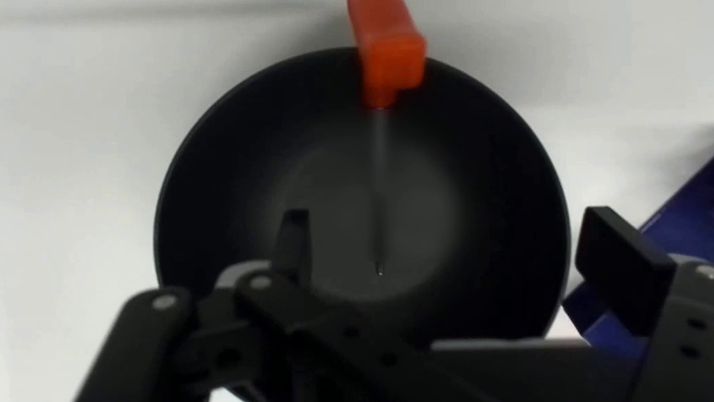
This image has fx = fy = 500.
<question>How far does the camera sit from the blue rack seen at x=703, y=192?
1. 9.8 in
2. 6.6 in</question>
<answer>1</answer>
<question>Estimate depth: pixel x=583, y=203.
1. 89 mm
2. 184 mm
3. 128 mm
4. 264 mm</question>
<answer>4</answer>
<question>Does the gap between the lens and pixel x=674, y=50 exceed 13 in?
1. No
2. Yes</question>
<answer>1</answer>
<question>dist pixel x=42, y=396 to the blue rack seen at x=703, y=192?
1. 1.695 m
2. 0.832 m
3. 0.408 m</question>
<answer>3</answer>
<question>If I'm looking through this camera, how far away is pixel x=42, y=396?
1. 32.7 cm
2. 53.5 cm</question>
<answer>1</answer>
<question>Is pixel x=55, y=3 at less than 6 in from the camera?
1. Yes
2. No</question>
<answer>2</answer>
